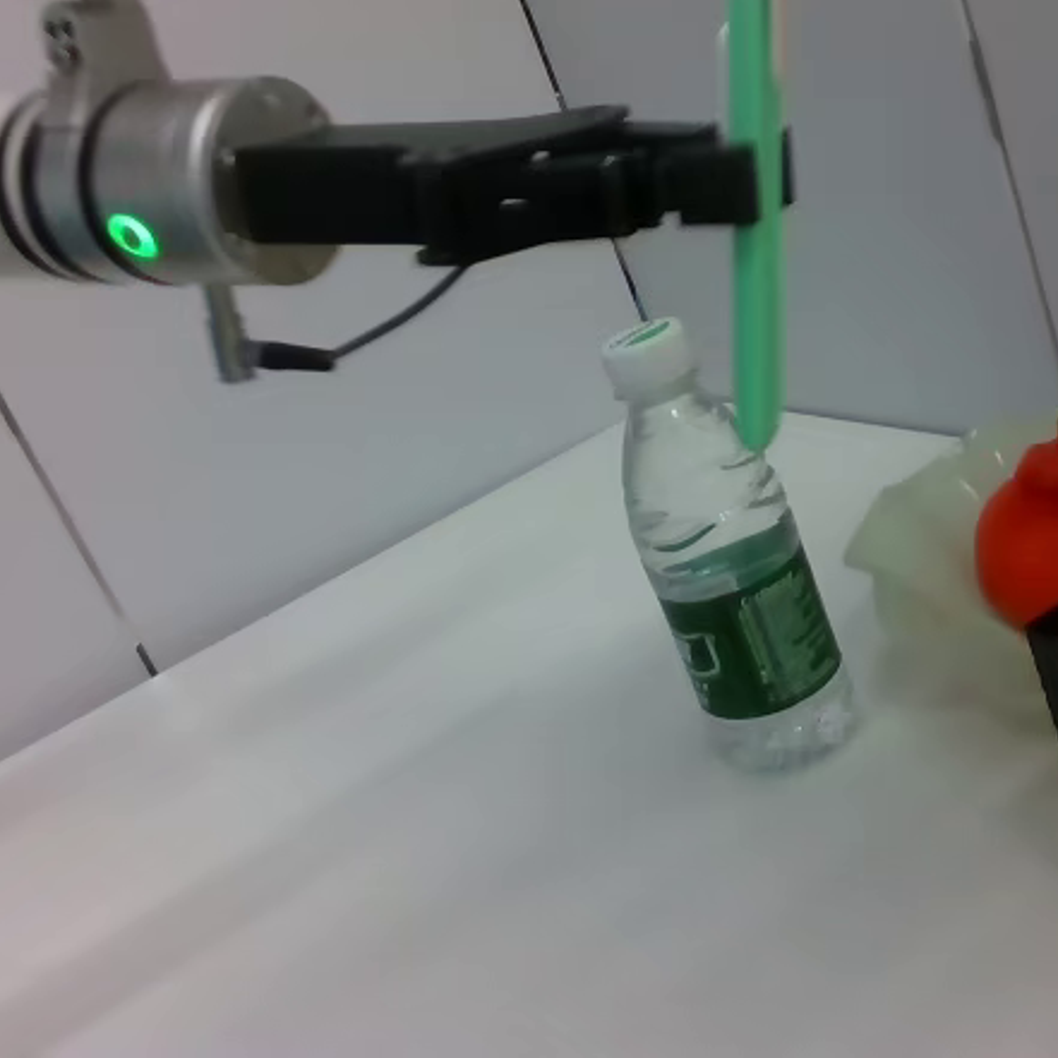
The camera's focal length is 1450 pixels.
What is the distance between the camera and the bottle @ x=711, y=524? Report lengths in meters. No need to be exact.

0.52 m

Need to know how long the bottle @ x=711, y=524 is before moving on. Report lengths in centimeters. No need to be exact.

18 cm

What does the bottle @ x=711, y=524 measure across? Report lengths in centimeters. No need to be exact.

6 cm

